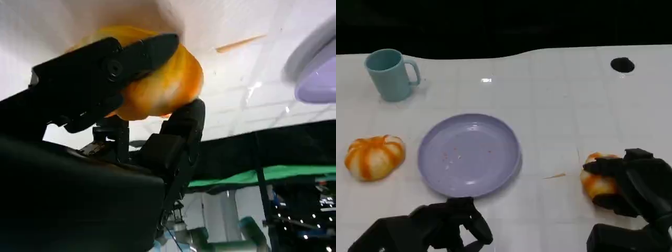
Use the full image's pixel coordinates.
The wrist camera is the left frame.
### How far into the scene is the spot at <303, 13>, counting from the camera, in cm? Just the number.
16.0

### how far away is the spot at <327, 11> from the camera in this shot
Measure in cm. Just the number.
16.0

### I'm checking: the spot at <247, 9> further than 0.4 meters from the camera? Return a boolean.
false

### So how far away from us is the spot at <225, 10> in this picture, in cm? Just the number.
15.7

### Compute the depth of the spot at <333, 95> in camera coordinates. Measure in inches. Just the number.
10.9

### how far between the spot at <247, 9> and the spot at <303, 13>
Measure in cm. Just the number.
4.5

